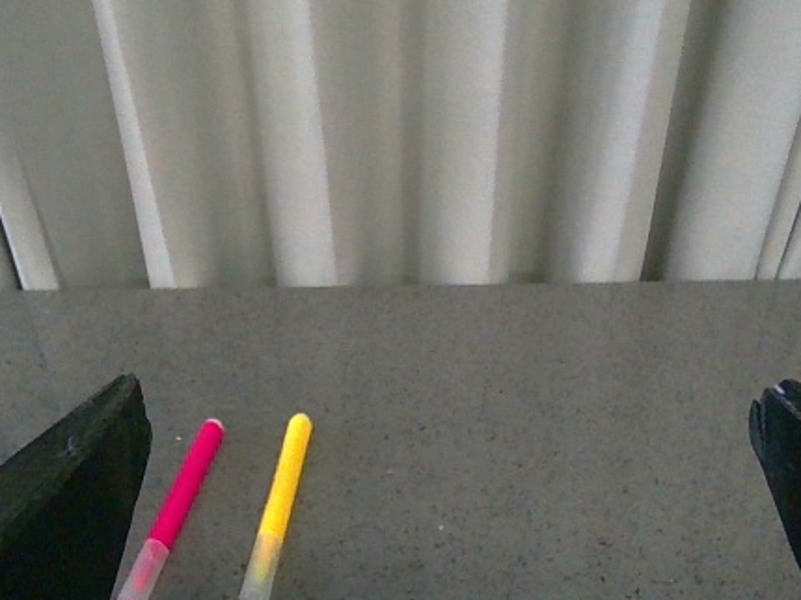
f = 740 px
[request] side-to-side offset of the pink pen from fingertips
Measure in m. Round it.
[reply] left: 0.13 meters
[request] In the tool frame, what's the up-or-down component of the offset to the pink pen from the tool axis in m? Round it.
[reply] down: 0.29 meters
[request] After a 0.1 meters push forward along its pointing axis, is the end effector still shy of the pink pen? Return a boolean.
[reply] true
